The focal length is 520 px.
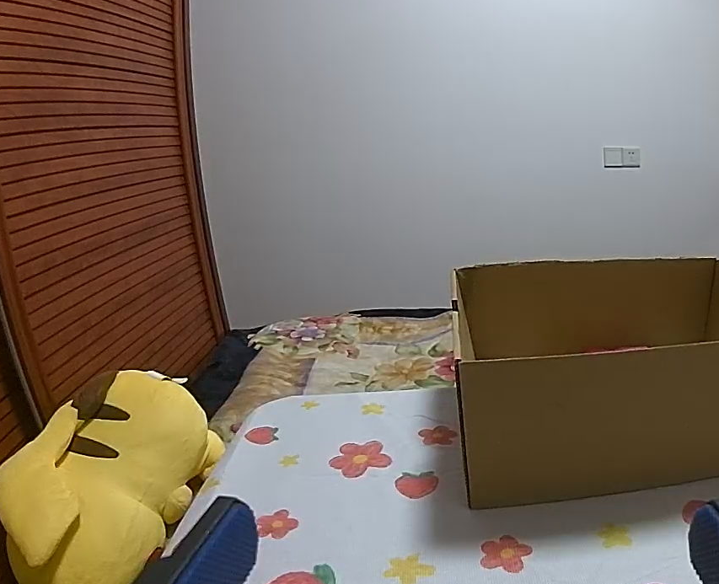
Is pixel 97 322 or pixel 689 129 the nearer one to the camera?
pixel 97 322

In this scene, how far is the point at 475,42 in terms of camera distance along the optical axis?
6.380 feet

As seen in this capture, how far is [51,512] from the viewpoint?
0.509 m

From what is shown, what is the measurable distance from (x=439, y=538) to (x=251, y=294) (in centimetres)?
217.4

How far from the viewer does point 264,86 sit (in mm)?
2124

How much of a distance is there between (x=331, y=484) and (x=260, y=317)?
209.2cm

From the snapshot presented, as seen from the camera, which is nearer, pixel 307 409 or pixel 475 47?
pixel 307 409

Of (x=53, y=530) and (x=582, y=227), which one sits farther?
(x=582, y=227)

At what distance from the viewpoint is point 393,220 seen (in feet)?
7.285

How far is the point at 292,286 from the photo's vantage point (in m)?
2.376

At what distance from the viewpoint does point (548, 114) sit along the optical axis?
1986mm

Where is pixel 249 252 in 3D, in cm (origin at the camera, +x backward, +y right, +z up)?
(-235.6, -51.3, 18.7)

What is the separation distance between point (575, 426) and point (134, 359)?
2.880 feet

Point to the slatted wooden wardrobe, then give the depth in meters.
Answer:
(59,132), 0.763 meters

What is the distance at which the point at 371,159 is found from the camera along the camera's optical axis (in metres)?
2.154

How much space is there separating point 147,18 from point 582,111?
171.4 cm

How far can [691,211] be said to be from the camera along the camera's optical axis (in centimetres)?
198.5

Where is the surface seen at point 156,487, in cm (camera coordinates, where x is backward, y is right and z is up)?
(-63.2, -28.8, -25.0)
